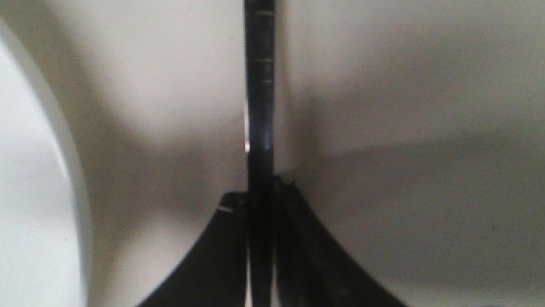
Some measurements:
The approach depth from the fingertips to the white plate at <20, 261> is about 10 millimetres.
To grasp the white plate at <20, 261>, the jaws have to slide left.
